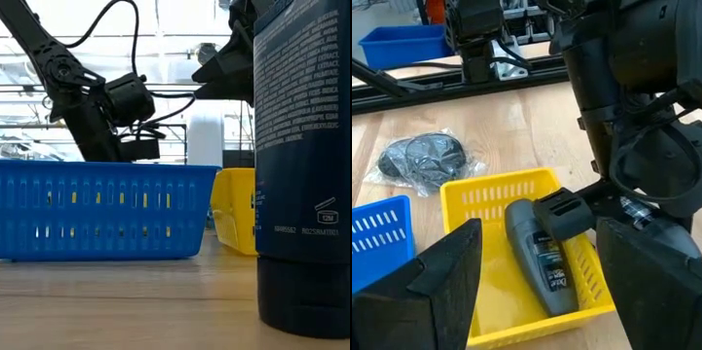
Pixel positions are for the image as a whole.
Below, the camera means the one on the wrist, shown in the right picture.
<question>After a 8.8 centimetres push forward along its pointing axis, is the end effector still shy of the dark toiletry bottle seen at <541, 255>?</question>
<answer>Yep.</answer>
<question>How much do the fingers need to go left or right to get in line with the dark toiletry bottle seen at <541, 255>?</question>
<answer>1.7 centimetres to the right.</answer>
